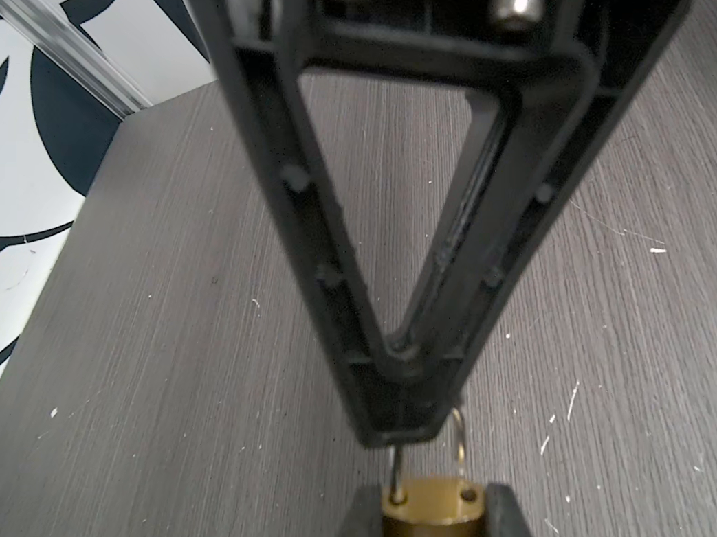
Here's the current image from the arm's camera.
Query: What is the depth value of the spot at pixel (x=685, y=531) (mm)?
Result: roughly 190 millimetres
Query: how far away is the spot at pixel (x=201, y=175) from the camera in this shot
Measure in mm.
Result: roughly 536 millimetres
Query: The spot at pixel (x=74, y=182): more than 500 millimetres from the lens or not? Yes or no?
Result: yes
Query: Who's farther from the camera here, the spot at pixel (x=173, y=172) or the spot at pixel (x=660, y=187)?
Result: the spot at pixel (x=173, y=172)
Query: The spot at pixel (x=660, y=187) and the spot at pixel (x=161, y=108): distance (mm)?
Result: roughly 627 millimetres
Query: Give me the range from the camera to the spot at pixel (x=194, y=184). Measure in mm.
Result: roughly 534 millimetres
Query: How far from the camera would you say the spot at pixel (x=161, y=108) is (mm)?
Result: roughly 670 millimetres
